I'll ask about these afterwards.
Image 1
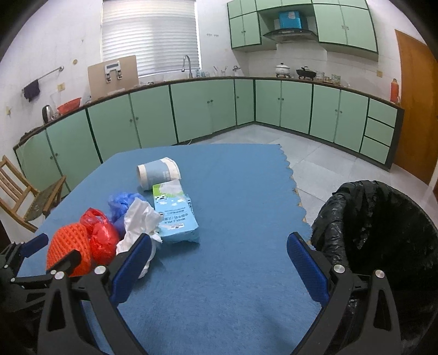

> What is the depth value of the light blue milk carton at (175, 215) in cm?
approx. 21.2 centimetres
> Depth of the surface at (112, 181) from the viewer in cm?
approx. 36.0 centimetres
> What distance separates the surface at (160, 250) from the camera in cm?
approx. 19.9 centimetres
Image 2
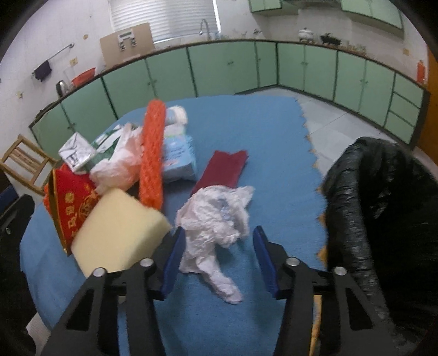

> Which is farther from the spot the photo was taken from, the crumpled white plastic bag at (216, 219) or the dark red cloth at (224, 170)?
the dark red cloth
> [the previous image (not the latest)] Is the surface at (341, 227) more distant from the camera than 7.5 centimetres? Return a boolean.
true
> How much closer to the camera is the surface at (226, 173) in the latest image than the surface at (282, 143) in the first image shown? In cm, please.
164.3 centimetres
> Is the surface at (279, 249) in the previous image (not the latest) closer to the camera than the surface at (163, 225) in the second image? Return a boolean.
false
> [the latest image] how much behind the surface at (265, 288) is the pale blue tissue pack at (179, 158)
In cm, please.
approx. 8.1 centimetres
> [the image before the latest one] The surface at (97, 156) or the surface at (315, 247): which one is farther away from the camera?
the surface at (97, 156)
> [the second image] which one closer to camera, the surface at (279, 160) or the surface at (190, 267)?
the surface at (190, 267)
